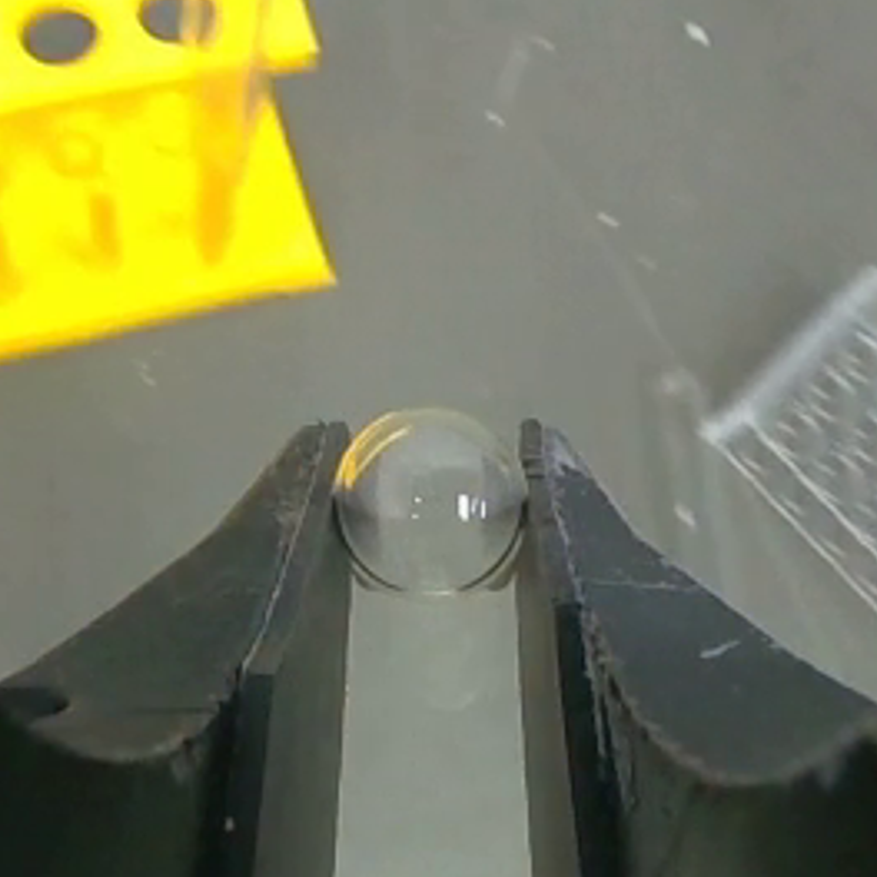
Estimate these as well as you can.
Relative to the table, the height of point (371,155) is 0 inches.
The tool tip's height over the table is 10 inches.
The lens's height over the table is 16 inches.
